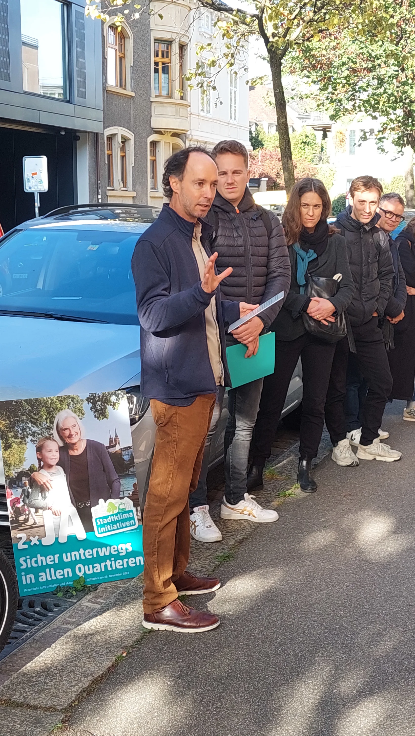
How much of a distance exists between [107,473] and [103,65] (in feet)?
82.2

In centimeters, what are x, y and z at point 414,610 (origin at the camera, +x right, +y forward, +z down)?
(93, 366, 109)

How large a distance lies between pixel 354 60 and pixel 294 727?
27082 mm

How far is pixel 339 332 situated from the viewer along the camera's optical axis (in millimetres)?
5141

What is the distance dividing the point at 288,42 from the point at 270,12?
491 mm

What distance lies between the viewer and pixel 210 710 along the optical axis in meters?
2.86

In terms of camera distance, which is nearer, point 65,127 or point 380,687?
point 380,687

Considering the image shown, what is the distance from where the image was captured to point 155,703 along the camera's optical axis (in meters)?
2.90

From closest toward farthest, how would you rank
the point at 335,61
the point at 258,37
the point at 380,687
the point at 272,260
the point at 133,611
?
the point at 380,687, the point at 133,611, the point at 272,260, the point at 258,37, the point at 335,61

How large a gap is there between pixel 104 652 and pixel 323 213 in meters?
2.98

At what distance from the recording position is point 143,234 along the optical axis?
3115mm

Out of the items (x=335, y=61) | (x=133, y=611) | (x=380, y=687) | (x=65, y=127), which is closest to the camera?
(x=380, y=687)

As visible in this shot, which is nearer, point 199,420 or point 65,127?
point 199,420

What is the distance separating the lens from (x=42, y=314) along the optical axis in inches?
186

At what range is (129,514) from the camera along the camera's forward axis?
3.41 metres

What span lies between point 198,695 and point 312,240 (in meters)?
2.99

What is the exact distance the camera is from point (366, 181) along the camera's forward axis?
18.1 ft

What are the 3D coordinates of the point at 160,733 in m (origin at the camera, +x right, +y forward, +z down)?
(-0.16, 2.73, 1.23)

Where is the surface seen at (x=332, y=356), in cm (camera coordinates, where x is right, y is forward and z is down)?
(82, 529, -7)

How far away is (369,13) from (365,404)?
838 cm

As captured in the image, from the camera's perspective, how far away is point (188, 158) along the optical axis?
312 centimetres

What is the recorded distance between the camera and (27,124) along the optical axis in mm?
22016

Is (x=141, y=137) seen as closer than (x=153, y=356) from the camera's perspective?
No
